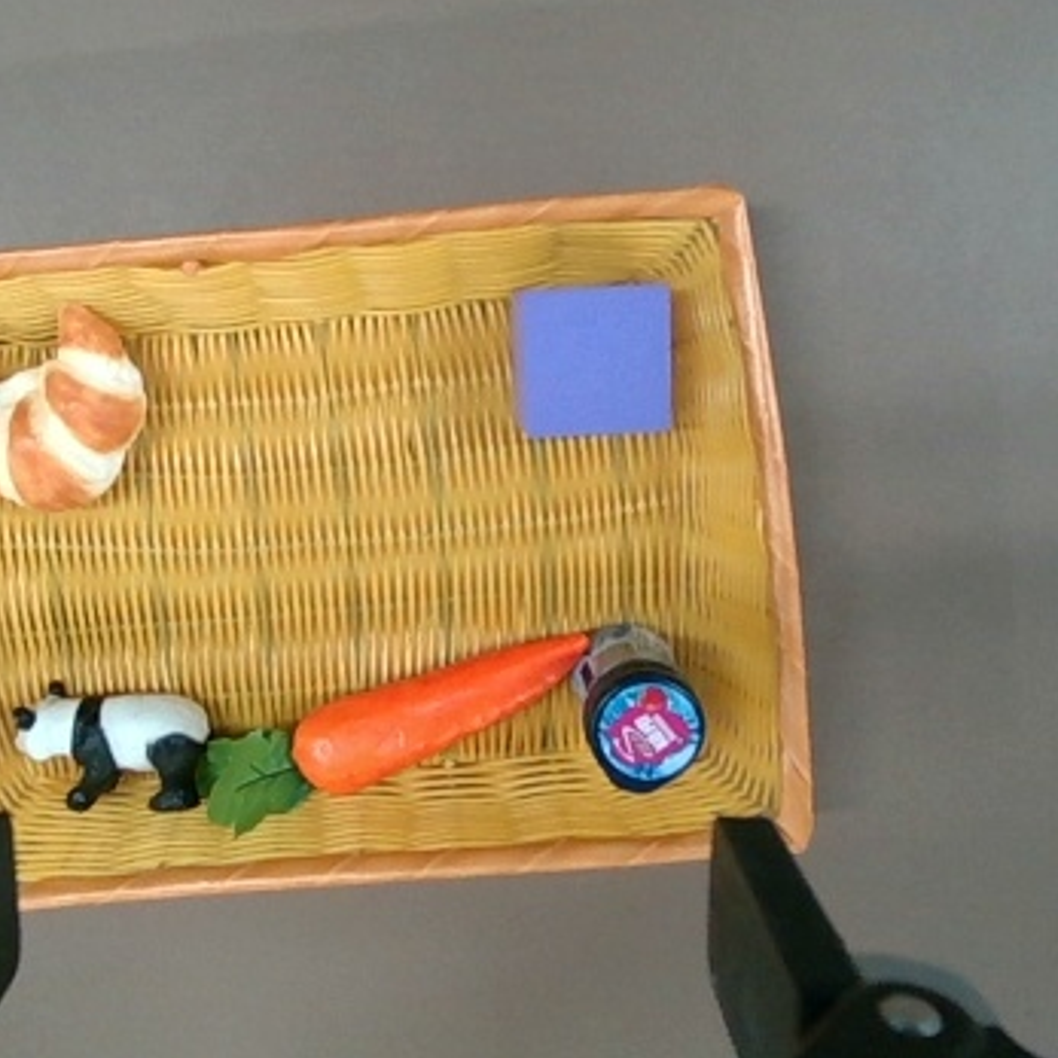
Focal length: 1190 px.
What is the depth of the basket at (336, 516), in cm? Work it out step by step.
Actual size ≈ 27.8 cm
Edge pixels: (283, 229), (345, 878)
Apparent size = sqrt((345 - 283)^2 + (878 - 229)^2) = 652 px
Depth = focal length * actual size / apparent size = 1190 * 27.8 / 652 = 50.7 cm
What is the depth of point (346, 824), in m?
0.532
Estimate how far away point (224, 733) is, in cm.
56.1
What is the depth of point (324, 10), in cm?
53.9
